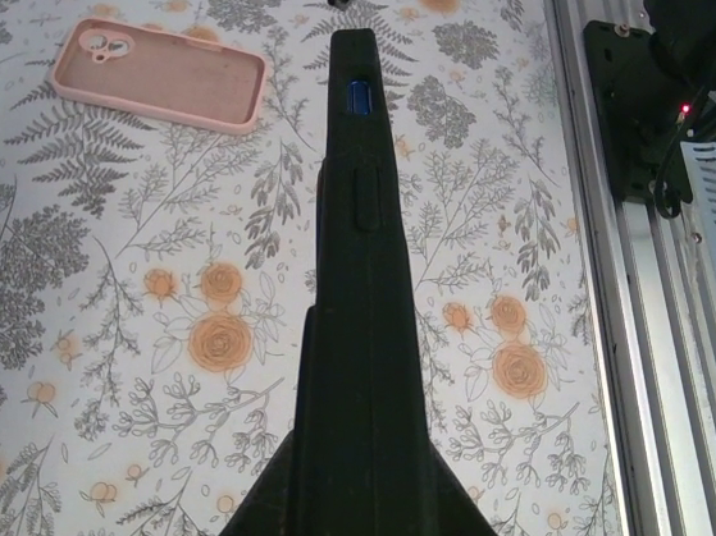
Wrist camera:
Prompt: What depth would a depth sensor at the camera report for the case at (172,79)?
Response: The case at (172,79) is at a depth of 42.2 cm.

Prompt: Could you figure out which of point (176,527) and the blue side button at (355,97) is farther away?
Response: Between point (176,527) and the blue side button at (355,97), the object deeper in the scene is point (176,527).

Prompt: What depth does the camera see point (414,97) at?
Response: Point (414,97) has a depth from the camera of 46.9 cm.

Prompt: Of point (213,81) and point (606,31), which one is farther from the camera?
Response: Of the two, point (606,31) and point (213,81), the farther is point (606,31).

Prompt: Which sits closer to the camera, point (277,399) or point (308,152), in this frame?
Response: Of point (277,399) and point (308,152), the lower depth value goes to point (277,399).

